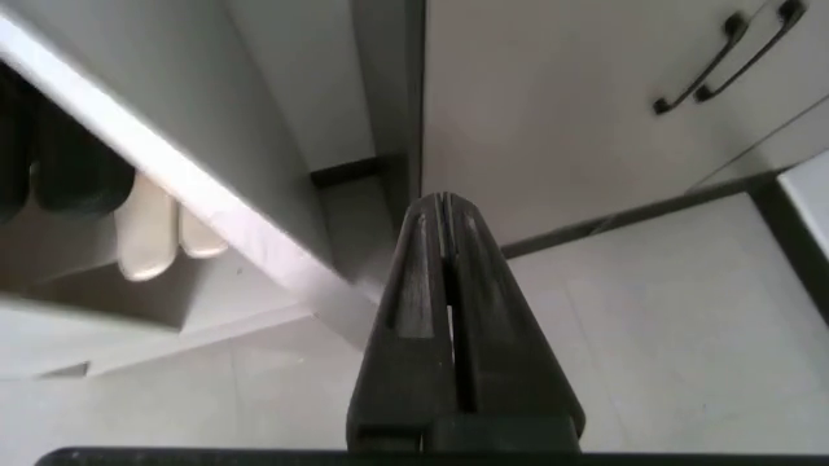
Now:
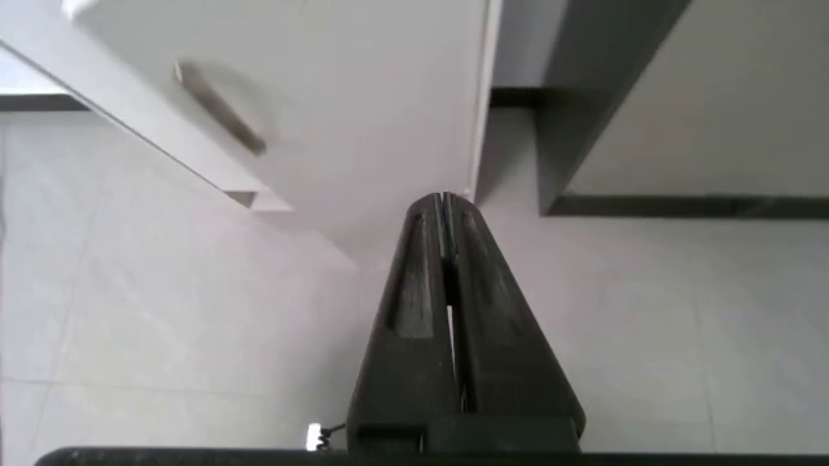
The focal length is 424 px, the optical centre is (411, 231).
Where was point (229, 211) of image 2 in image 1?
[55, 390]
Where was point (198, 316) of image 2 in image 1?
out of view
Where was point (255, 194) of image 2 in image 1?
[89, 364]
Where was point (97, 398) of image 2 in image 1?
out of view
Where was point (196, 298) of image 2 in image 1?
out of view
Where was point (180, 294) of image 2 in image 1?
out of view
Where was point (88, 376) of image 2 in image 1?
out of view
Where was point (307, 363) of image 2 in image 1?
out of view
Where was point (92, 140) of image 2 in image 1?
out of view
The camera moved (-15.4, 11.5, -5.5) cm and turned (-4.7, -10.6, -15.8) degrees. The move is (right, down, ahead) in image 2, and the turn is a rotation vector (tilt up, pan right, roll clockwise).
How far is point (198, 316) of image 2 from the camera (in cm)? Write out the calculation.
Match in image 1: out of view, so can't triangulate
Depth ≈ 99.6 cm
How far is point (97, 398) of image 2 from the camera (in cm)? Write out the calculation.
Match in image 1: out of view, so can't triangulate
Depth ≈ 100.1 cm
